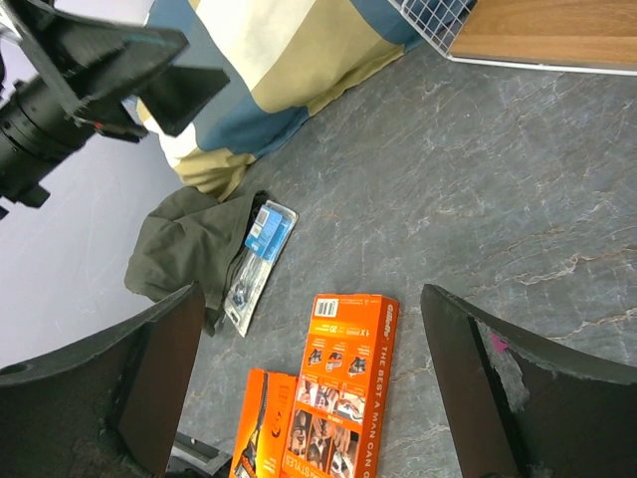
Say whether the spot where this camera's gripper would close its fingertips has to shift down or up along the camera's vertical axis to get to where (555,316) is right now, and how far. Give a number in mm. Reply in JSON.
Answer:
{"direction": "down", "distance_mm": 29}

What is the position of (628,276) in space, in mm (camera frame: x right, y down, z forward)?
(184, 21, 226)

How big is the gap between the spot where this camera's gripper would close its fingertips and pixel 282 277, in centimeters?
39.2

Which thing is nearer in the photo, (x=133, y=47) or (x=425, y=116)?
(x=133, y=47)

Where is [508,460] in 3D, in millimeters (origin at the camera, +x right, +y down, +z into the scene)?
(42, 48, 84)

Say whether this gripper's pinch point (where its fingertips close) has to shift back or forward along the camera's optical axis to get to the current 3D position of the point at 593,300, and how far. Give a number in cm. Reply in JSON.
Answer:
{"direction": "forward", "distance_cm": 8.8}

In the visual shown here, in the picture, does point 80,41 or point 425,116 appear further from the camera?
point 425,116

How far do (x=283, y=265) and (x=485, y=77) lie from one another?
1.092 ft

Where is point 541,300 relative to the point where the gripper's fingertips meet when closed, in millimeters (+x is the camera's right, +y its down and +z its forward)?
(154, 20, 112)

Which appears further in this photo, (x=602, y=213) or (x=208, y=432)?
(x=208, y=432)

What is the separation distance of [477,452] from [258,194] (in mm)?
592

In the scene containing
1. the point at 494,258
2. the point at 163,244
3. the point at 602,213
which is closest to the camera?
the point at 602,213

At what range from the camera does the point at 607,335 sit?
0.23 m

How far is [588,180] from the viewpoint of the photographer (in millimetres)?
260

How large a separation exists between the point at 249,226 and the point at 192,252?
100mm

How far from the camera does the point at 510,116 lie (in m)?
0.33

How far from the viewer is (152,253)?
2.040 ft

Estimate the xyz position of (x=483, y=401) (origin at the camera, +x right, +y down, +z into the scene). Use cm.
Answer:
(4.1, 4.0, 9.5)

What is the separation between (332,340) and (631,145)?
276mm

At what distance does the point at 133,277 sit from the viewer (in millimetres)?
614

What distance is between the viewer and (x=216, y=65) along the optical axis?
1.898 feet

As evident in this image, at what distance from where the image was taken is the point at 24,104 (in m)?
0.28

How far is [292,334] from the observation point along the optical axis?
1.567 feet

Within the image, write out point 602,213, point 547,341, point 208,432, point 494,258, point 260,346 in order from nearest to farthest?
point 547,341 → point 602,213 → point 494,258 → point 260,346 → point 208,432

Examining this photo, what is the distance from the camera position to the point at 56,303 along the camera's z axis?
2.460ft

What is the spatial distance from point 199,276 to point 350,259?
305mm

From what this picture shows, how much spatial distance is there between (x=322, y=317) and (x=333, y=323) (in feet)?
0.07
